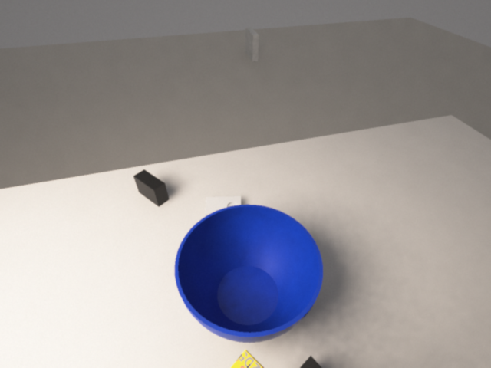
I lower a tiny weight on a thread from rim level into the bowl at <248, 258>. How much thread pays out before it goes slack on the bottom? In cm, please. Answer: 9.8
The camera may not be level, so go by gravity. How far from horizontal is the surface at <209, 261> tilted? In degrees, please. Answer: 58
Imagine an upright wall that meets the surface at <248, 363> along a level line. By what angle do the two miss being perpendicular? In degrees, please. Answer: 0
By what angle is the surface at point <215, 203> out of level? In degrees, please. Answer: 0
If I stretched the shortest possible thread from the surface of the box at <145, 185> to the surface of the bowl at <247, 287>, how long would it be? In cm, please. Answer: 16.2
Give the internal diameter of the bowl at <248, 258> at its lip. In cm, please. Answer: 18.2
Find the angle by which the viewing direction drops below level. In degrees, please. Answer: 43
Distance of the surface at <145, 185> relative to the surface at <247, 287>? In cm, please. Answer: 27.5
